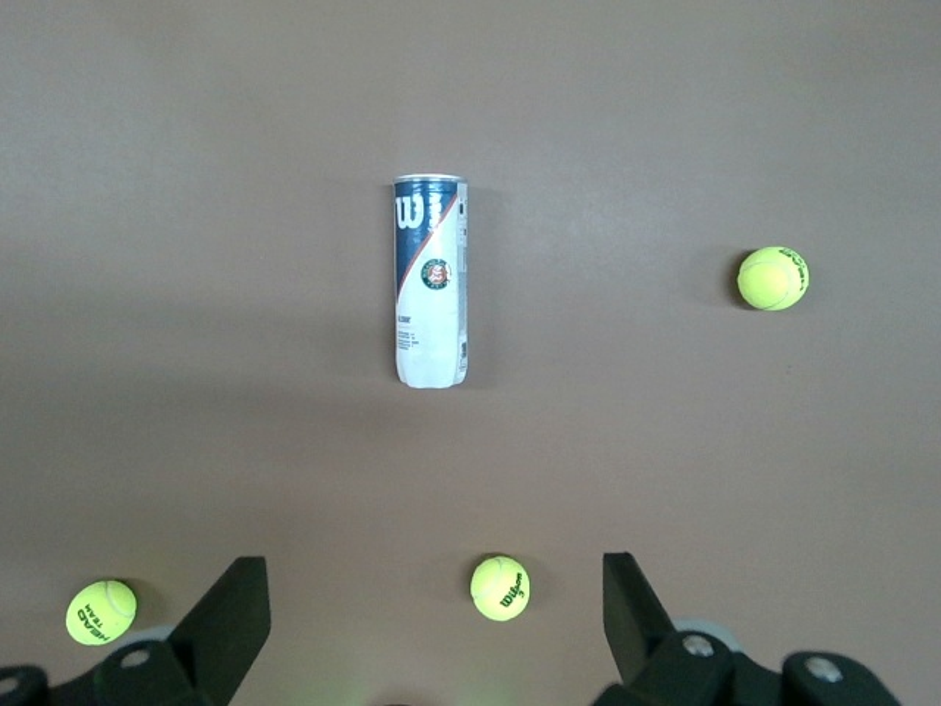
I need to line up with the can located at x=430, y=199. How far sideways? Round it. Don't use digits.
Answer:
Left three centimetres.
How much approach distance remains between the fingertips and the can located at x=430, y=199? Round it. Don't use digits.
Answer:
Forty centimetres.
How far above or below the gripper's pointing line does the can located at x=430, y=199 sit in the in-hand camera? Round it. Don't use digits.
Answer:
Up sixteen centimetres.
